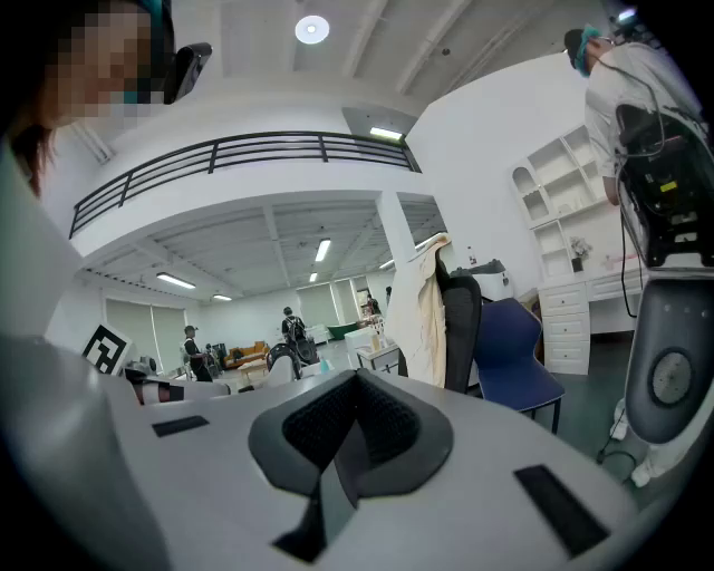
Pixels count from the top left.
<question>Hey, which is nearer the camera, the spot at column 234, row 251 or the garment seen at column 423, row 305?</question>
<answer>the garment seen at column 423, row 305</answer>
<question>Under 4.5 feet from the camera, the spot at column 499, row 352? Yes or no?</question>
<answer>yes</answer>
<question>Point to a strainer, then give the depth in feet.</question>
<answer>No strainer in view, so I can't say.</answer>
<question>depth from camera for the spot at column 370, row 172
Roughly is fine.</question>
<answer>about 7 feet</answer>
